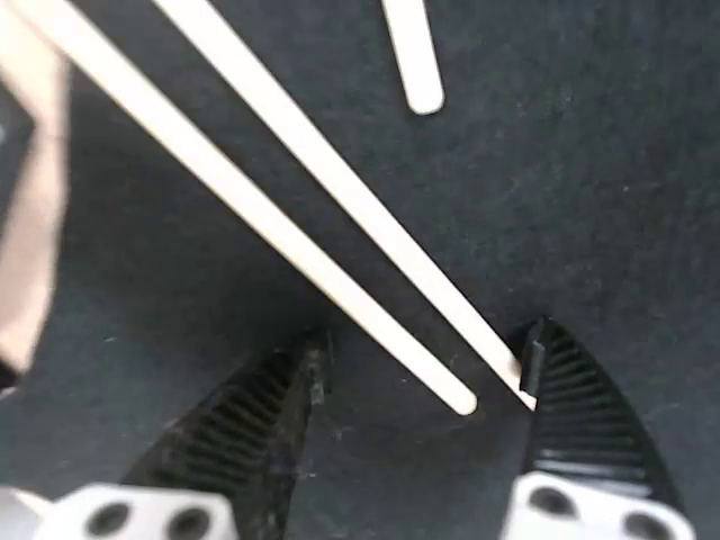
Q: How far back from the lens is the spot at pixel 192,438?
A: 92 millimetres
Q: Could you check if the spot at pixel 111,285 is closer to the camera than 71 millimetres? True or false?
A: false
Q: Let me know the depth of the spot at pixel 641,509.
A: 71 millimetres
